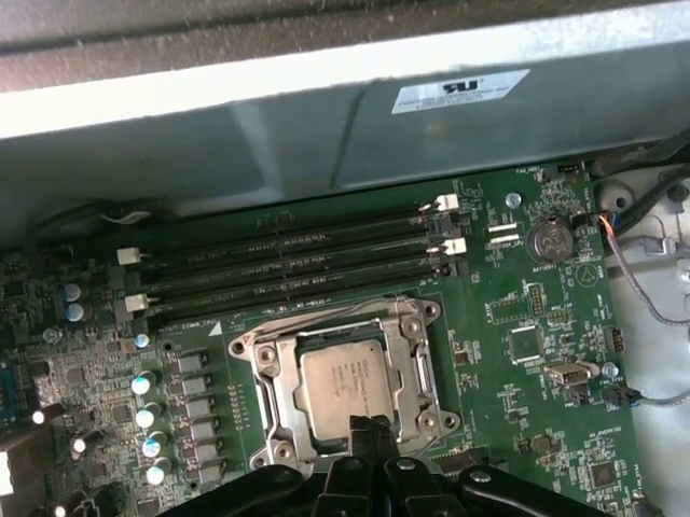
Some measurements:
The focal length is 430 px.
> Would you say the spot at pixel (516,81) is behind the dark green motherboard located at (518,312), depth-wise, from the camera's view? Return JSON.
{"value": false}
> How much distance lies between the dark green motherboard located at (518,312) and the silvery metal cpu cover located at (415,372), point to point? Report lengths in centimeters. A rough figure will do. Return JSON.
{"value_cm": 6}
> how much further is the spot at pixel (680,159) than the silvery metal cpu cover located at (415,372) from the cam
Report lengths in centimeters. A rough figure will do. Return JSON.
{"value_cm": 4}
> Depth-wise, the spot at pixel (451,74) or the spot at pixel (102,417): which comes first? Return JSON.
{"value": "spot at pixel (451,74)"}
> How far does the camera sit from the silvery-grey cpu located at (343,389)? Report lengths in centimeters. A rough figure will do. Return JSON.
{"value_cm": 20}
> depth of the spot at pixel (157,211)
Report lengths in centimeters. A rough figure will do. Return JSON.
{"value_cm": 19}
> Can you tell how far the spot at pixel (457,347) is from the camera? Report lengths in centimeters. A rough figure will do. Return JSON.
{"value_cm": 21}
